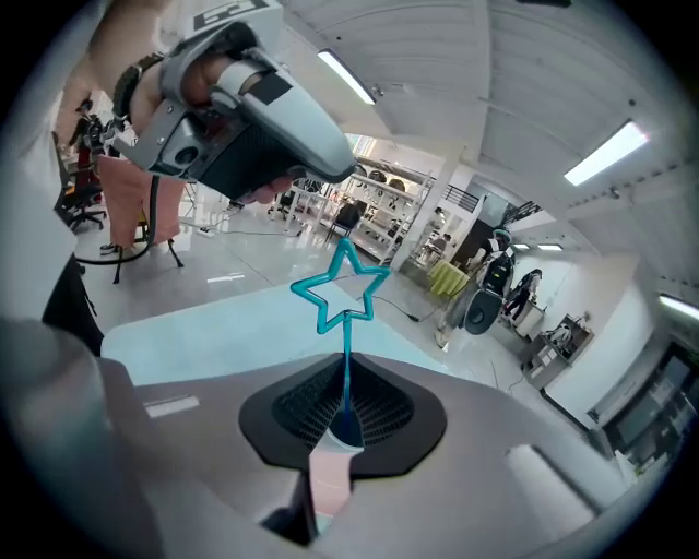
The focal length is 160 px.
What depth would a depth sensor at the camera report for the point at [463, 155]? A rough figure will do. About 8 feet
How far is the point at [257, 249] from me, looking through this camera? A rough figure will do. About 6 feet
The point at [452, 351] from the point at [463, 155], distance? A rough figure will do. About 11 feet
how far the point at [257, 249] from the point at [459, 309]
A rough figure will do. About 8 feet
